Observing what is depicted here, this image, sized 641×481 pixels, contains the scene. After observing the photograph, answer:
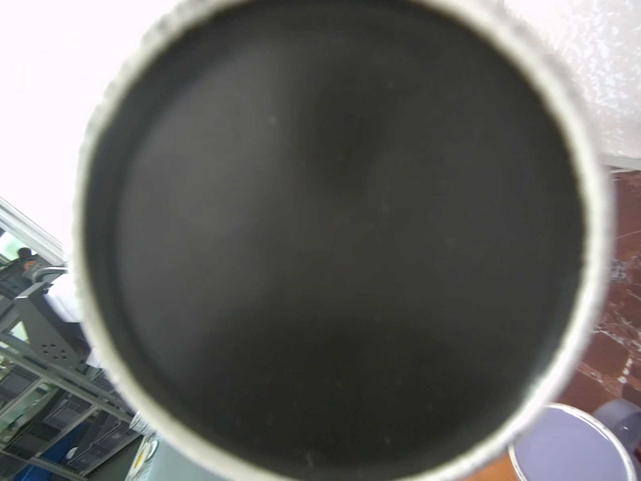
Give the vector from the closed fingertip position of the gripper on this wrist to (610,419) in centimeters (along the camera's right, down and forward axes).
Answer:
(23.4, 8.3, 12.2)

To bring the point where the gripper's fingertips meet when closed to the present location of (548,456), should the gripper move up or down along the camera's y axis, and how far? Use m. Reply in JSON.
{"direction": "down", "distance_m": 0.108}

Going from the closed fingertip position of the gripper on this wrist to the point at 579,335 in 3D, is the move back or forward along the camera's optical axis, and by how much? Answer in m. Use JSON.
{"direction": "back", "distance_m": 0.049}

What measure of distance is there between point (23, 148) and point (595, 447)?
0.968 metres

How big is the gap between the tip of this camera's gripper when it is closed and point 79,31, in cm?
74.4

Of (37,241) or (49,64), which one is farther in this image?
(37,241)

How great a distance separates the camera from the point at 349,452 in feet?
0.207

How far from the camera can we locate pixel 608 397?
0.276 meters

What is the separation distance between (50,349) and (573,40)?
863 mm

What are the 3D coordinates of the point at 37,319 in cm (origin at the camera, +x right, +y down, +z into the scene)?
(-33.9, 8.9, 32.3)

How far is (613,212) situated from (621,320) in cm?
17.6

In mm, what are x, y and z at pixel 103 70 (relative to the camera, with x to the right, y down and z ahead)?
(-431, -316, 539)

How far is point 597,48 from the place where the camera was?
412 millimetres

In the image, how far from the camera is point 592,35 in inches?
16.06

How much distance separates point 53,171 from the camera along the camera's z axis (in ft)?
1.957

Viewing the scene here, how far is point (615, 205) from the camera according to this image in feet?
1.331

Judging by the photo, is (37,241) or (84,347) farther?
(37,241)

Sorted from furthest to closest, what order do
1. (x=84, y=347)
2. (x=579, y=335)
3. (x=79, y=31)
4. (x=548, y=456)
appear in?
(x=79, y=31), (x=84, y=347), (x=548, y=456), (x=579, y=335)

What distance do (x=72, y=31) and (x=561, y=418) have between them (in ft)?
2.895

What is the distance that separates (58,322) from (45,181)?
450 mm

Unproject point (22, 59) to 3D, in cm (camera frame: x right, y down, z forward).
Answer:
(-56.7, -32.3, 51.6)

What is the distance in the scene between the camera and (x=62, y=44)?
1.691 feet

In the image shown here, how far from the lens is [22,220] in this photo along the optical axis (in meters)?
0.622

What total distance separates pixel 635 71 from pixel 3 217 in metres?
1.190

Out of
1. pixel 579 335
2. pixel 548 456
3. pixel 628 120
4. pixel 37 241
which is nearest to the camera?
pixel 579 335

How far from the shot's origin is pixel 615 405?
0.739 ft

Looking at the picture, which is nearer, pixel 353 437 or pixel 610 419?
pixel 353 437
